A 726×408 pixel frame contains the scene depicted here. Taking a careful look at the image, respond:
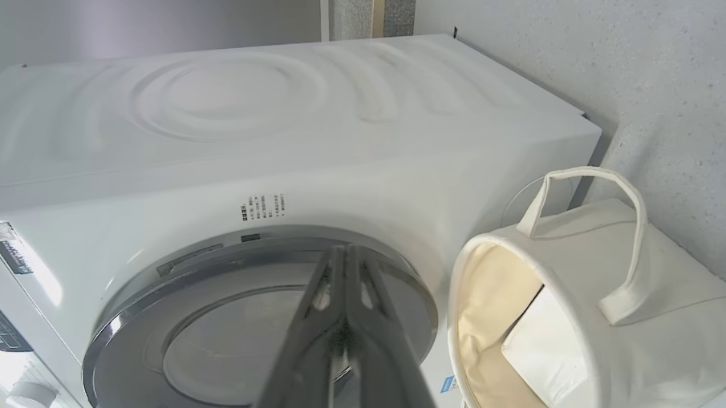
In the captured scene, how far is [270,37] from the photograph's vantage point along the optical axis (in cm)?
118.0

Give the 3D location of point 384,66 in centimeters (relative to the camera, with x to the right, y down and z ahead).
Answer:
(3.4, -22.8, 65.3)

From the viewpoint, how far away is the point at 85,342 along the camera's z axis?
47.7 centimetres

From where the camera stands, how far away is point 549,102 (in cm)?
57.0

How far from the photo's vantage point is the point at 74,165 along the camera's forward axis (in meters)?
0.39

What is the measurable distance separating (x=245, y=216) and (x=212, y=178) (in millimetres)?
59

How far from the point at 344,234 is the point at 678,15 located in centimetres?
44.0

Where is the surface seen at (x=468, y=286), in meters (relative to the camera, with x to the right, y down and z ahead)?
(0.152, 0.122, 0.588)

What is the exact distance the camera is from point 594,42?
54.0cm

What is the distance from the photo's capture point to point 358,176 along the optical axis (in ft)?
1.46

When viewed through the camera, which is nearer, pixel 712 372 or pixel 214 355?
pixel 712 372

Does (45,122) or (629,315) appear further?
(45,122)

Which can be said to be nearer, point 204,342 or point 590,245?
point 590,245

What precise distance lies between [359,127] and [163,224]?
24.9 centimetres

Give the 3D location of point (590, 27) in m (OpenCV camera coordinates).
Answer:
(0.310, -0.241, 0.541)

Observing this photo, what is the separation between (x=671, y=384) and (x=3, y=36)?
146.8cm

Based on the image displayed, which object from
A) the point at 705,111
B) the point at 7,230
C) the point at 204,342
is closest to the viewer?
the point at 7,230

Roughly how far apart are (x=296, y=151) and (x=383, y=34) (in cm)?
67.5

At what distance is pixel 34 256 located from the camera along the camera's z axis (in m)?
0.38

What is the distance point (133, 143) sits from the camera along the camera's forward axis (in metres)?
0.43

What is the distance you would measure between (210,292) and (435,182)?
0.29 metres

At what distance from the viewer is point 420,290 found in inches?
20.91

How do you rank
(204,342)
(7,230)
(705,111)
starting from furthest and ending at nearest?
(204,342) > (705,111) > (7,230)
